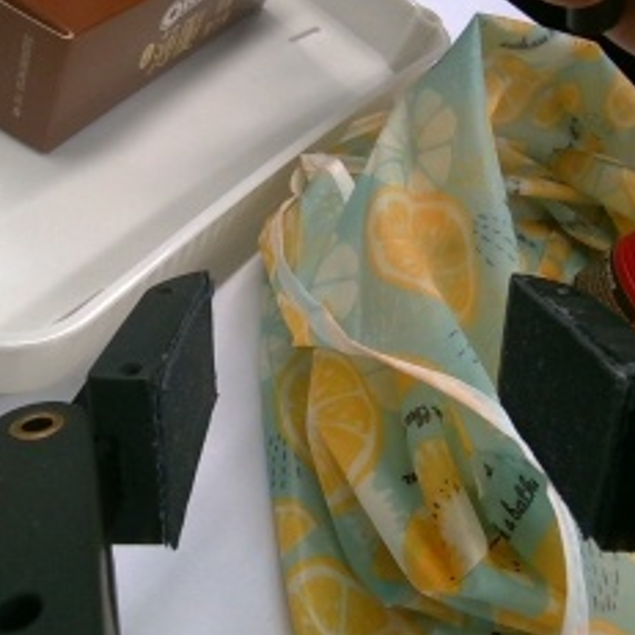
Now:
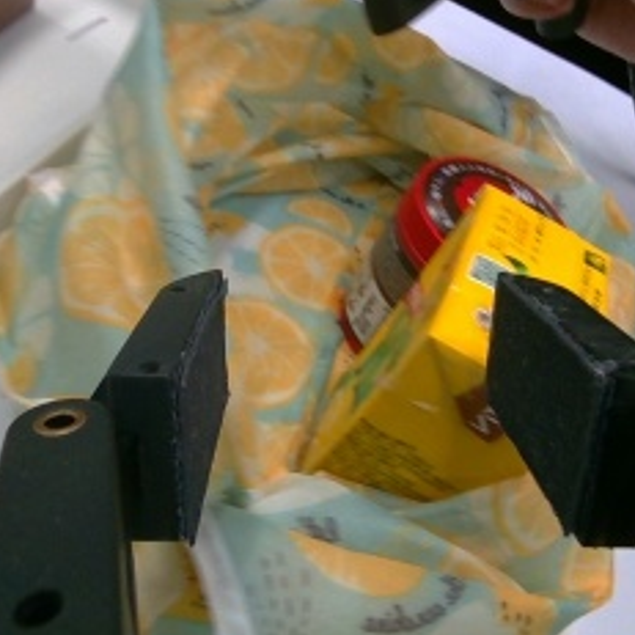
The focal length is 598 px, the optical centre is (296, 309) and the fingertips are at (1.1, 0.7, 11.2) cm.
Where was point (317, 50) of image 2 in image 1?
[539, 94]
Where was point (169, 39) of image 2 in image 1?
[483, 61]
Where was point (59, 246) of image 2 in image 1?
[367, 221]
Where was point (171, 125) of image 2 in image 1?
[490, 135]
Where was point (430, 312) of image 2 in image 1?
out of view
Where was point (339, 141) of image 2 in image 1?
[533, 181]
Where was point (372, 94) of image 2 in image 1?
[575, 145]
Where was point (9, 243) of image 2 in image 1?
[292, 211]
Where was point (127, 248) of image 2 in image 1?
[416, 236]
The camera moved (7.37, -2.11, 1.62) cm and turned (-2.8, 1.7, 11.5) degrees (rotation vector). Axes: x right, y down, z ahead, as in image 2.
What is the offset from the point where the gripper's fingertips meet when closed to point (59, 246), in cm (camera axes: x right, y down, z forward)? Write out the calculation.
Same point in image 1: (367, 221)
Lens distortion: small
Corrected for the turn = (367, 221) rotated by (2.8, -1.7, -11.5) degrees = (328, 181)
Parallax in x = 328 - 59 = 269 px
Pixels from centre = 328 - 296 = 32 px
Depth = (focal length × move right - pixels from centre × move ahead) / parallax = (598 × 7.37 - 32 × 1.62) / 269 = (4407.26 - 51.84) / 269 = 4355.42 / 269 = 16.2 cm
Right of the camera = (x - centre x) × depth / focal length = (59 - 296) × 16.2 / 598 = -6.4 cm
Down from the camera = (y - centre y) × depth / focal length = (246 - 309) × 16.2 / 598 = -1.7 cm
From the fingertips = (right, down, depth) - fingertips = (-6.4, -1.7, 16.2) - (1.1, 0.7, 11.2) = (-7.5, -2.4, 5.0) cm
Between the fingers? no
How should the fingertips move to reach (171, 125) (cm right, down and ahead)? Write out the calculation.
Same point in image 1: (490, 135)
Lens distortion: small
Corrected for the turn = (490, 135) rotated by (2.8, -1.7, -11.5) degrees = (432, 71)
Parallax in x = 432 - 171 = 261 px
Pixels from centre = 432 - 296 = 136 px
Depth = (focal length × move right - pixels from centre × move ahead) / parallax = (598 × 7.37 - 136 × 1.62) / 261 = (4407.26 - 220.32) / 261 = 4186.94 / 261 = 16.0 cm
Right of the camera = (x - centre x) × depth / focal length = (171 - 296) × 16.0 / 598 = -3.3 cm
Down from the camera = (y - centre y) × depth / focal length = (125 - 309) × 16.0 / 598 = -4.9 cm
From the fingertips = (right, down, depth) - fingertips = (-3.3, -4.9, 16.0) - (1.1, 0.7, 11.2) = (-4.4, -5.6, 4.8) cm
Between the fingers? no
